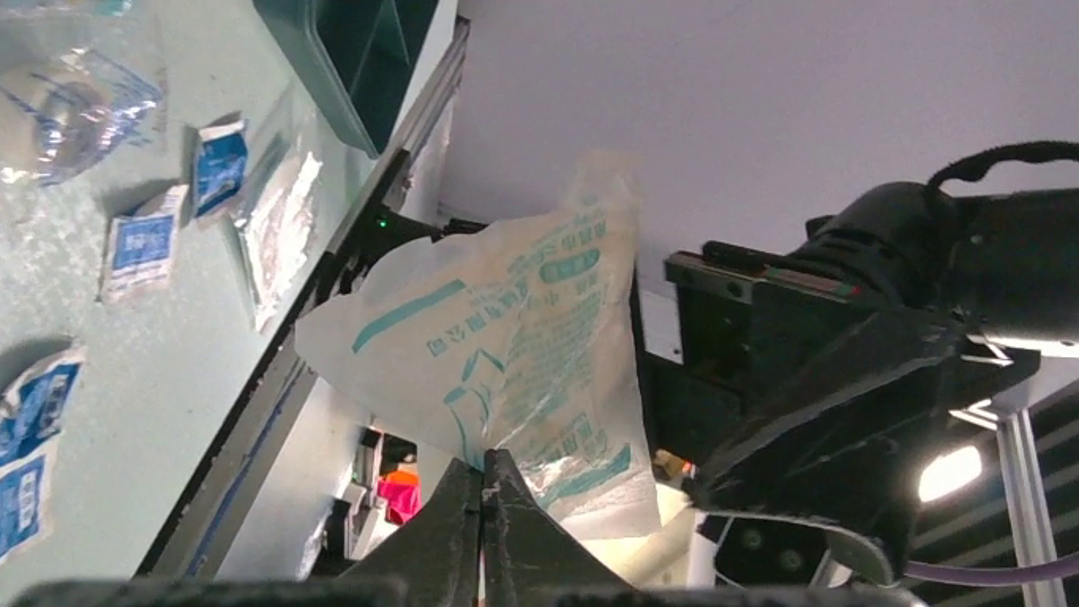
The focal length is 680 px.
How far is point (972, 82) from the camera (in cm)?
67.8
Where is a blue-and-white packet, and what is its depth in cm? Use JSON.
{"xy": [26, 418], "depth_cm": 24.0}
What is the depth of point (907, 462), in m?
0.20
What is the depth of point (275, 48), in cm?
34.3
